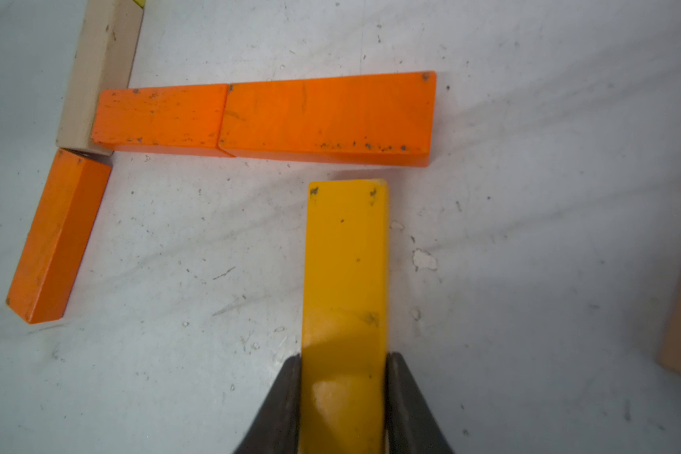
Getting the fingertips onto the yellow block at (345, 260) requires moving 0.0 cm left, 3.8 cm up and 0.8 cm forward.
